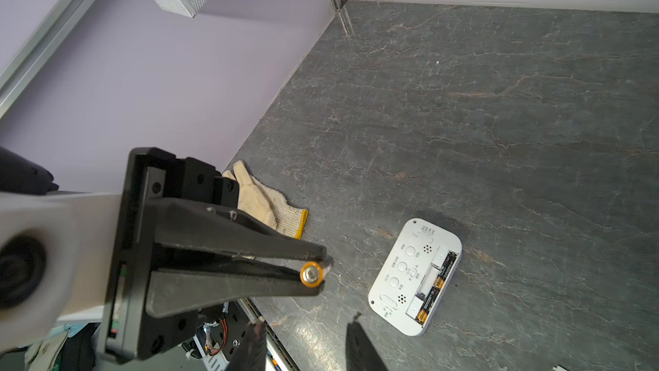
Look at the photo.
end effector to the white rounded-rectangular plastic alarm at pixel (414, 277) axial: 7.5 in
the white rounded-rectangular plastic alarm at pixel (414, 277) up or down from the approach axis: down
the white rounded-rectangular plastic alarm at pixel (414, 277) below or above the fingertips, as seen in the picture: above
